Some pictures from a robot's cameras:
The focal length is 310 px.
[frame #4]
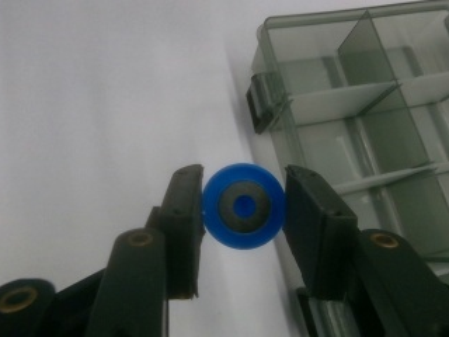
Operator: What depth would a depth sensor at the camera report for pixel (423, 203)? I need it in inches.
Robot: 6.5 inches
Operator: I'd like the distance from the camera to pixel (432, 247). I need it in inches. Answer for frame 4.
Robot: 6.5 inches
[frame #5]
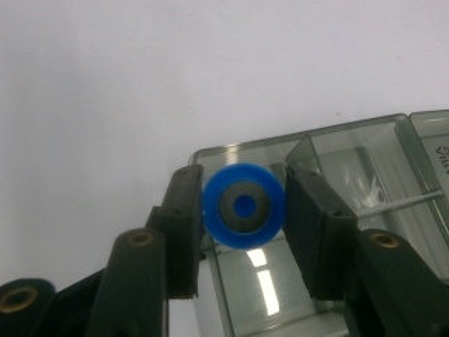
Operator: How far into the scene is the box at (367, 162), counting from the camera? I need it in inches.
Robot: 8.4 inches
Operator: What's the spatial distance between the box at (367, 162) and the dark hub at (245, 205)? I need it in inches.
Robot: 6.2 inches
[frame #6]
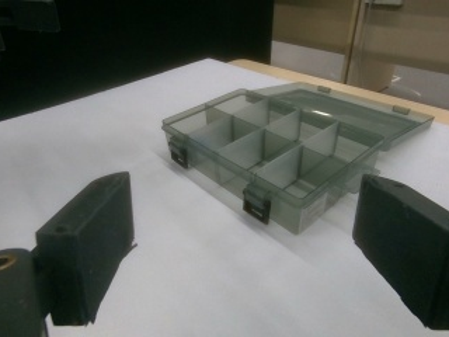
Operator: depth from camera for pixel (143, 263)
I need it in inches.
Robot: 9.3 inches
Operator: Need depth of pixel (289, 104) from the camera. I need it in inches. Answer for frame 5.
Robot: 8.8 inches
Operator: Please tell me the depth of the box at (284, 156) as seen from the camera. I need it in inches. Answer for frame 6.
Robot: 10.9 inches
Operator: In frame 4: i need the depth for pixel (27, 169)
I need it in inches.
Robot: 6.6 inches
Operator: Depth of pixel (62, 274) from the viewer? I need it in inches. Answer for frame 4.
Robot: 6.1 inches
